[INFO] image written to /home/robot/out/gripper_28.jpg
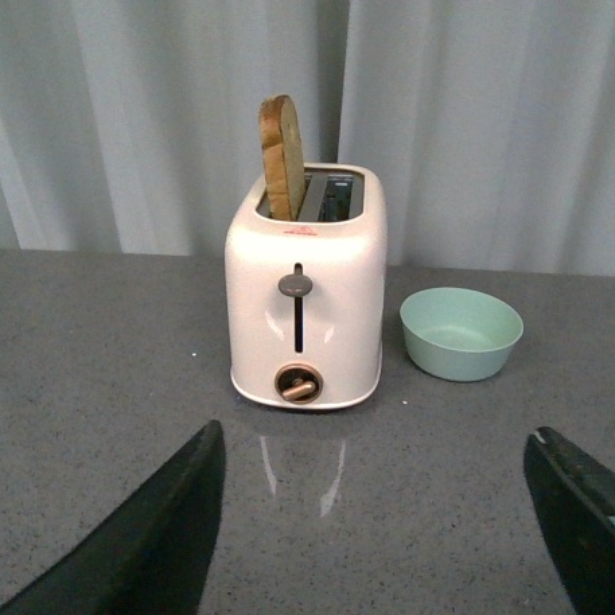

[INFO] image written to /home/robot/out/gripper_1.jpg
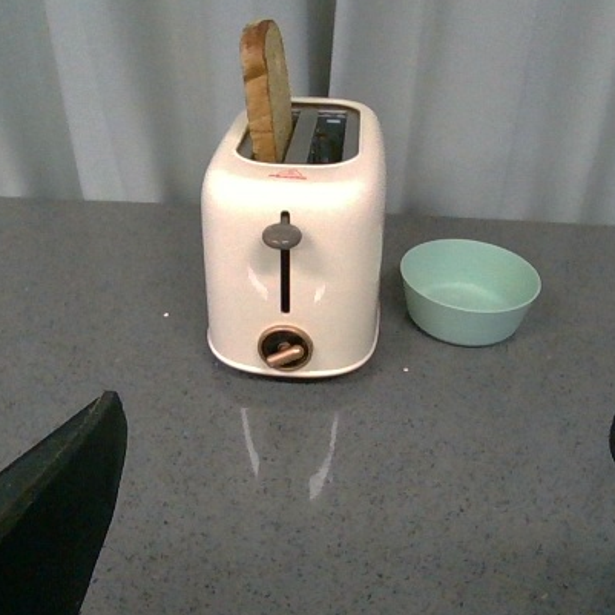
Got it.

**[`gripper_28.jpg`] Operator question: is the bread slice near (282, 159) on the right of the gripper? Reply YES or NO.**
NO.

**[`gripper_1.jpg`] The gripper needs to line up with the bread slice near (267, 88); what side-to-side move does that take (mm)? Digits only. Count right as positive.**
-37

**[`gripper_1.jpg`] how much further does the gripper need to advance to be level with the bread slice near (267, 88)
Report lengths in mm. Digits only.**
357

